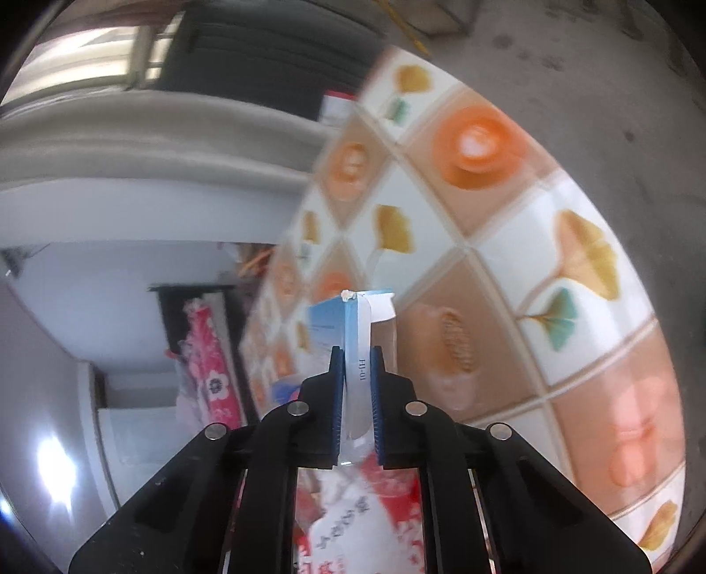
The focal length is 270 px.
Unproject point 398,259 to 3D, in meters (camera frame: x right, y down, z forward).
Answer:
(0.029, -0.027, 0.201)

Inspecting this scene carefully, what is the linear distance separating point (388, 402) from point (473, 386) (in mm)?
91

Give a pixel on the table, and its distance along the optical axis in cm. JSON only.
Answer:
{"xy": [574, 265], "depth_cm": 10.6}

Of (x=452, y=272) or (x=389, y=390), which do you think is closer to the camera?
(x=389, y=390)

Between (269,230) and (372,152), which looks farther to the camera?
(269,230)

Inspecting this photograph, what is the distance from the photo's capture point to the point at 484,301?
0.144m

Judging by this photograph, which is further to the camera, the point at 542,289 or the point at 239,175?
the point at 239,175

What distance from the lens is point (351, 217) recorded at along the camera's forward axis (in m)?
0.247

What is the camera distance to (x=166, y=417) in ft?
9.061

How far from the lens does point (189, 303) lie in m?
2.191

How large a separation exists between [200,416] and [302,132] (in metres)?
2.697

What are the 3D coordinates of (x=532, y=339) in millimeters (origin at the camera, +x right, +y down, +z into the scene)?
(90, 23, 120)

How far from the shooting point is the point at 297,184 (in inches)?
30.87

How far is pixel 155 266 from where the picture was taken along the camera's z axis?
1.798 metres

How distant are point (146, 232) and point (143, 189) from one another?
0.213 m

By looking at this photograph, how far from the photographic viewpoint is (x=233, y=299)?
98.24 inches

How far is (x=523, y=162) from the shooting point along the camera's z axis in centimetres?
12.0

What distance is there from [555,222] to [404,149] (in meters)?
0.126
